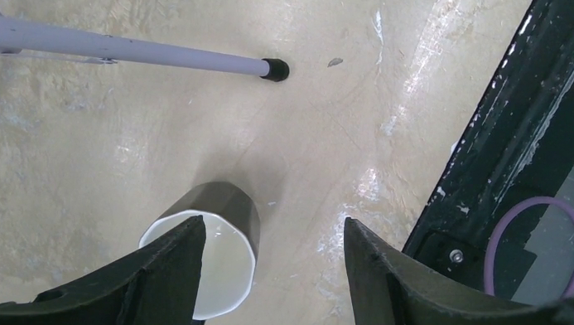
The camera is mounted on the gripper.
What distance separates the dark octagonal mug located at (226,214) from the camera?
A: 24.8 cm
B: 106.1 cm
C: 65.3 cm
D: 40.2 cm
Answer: A
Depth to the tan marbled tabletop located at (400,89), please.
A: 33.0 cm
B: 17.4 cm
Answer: A
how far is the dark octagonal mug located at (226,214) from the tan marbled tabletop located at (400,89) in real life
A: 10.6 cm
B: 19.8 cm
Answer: B
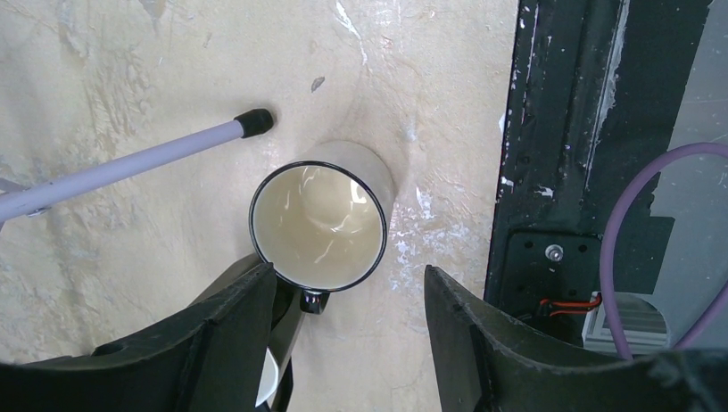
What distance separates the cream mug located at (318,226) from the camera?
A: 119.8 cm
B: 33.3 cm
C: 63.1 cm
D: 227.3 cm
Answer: B
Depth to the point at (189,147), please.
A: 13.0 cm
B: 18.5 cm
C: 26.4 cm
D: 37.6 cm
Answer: C
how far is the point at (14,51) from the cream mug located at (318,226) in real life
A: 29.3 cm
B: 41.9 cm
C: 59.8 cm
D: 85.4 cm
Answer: A
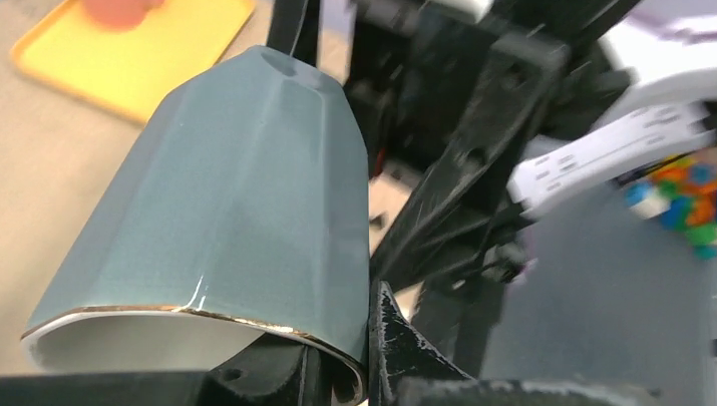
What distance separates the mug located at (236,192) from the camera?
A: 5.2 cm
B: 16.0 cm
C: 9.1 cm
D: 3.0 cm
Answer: C
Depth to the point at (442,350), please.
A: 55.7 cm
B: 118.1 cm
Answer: A
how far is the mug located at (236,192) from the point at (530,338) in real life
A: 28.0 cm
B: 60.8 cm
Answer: B
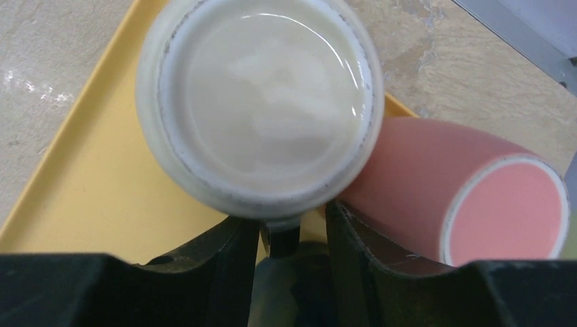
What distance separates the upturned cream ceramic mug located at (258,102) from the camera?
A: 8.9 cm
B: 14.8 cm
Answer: A
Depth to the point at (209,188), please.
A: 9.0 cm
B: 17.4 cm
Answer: A
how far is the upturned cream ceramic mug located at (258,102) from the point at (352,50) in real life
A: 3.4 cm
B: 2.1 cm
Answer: A
